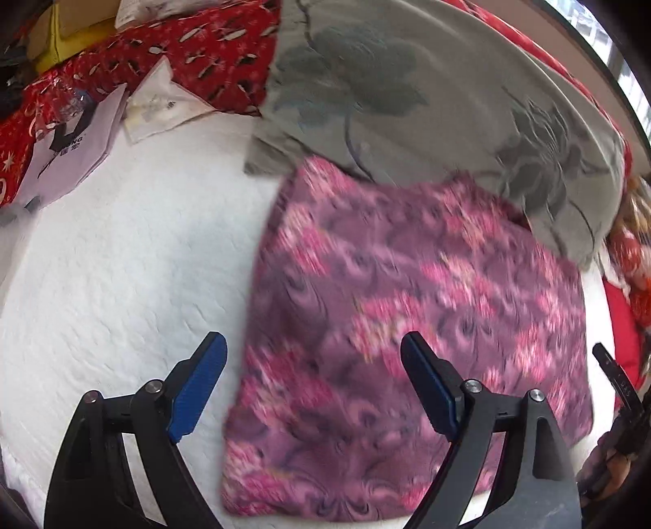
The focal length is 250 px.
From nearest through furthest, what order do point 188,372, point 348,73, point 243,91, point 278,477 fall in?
point 188,372 < point 278,477 < point 348,73 < point 243,91

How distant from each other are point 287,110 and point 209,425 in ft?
0.960

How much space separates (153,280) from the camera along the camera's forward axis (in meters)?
0.171

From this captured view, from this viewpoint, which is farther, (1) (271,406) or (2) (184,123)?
(2) (184,123)

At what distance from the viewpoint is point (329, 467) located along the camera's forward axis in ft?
0.374

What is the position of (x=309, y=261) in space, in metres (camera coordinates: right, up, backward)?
(-0.005, 0.005, -0.180)

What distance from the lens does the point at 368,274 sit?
0.602 feet

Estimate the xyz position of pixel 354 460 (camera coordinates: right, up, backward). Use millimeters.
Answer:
(23, -116, -117)

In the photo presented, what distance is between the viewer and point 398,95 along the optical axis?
0.195 metres

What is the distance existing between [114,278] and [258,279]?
13.1 centimetres

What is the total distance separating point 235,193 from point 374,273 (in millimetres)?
156

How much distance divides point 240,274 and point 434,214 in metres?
0.187

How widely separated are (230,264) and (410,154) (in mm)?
199

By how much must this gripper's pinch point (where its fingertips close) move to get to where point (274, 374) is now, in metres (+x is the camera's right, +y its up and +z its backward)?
(-0.026, -0.030, -0.010)

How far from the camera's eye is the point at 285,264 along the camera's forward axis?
0.176m

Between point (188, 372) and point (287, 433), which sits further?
point (287, 433)

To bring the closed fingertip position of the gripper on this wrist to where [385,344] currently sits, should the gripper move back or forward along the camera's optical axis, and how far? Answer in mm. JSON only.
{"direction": "forward", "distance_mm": 26}

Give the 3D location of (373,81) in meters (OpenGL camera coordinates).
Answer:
(0.057, 0.185, -0.193)

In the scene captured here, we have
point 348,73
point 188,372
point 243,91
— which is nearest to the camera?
point 188,372

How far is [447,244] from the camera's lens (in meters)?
0.214

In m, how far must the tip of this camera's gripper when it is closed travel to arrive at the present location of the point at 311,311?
0.033

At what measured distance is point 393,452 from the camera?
0.120 metres

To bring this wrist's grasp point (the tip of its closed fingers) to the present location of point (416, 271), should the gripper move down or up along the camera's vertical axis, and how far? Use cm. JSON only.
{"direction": "up", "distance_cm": 3.2}

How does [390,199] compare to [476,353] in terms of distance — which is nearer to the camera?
[476,353]

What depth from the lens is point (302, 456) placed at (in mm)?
116

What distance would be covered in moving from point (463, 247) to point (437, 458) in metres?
0.190

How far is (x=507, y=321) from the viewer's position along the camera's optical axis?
17.9 centimetres
